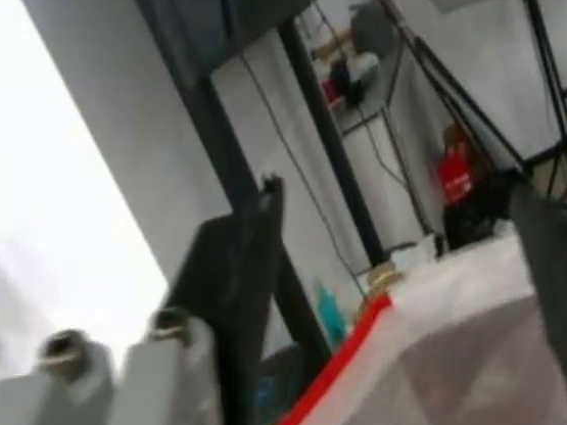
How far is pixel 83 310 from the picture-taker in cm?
87.2

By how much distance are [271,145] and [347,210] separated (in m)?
0.39

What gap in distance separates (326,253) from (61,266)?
0.63 metres

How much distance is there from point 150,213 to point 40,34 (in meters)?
0.23

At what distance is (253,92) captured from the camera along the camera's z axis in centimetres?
115.4

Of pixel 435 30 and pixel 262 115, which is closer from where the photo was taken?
pixel 262 115

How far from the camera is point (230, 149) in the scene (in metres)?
0.84

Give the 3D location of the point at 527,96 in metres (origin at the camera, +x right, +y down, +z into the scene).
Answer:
(1.316, -0.472, 2.519)

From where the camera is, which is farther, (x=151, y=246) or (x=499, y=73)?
(x=499, y=73)

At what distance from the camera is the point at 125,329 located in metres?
0.86

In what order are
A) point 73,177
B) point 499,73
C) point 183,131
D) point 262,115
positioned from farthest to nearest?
1. point 499,73
2. point 262,115
3. point 183,131
4. point 73,177

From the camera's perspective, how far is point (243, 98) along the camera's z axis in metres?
1.11

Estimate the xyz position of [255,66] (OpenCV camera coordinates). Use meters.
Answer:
(-0.060, -0.256, 1.189)

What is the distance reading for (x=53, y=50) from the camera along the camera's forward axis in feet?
2.38

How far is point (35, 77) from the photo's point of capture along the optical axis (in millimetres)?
730

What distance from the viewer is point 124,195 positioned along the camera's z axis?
775 millimetres

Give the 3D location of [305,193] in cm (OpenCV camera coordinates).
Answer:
(6.1, -3.5, 125.6)

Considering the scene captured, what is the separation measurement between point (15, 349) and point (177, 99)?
435 mm

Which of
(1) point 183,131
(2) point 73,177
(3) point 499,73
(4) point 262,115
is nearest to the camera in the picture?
(2) point 73,177

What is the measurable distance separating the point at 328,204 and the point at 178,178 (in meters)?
0.56

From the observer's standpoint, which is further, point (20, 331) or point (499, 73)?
point (499, 73)

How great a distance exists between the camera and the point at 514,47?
245.1 cm

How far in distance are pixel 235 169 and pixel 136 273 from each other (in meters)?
0.20
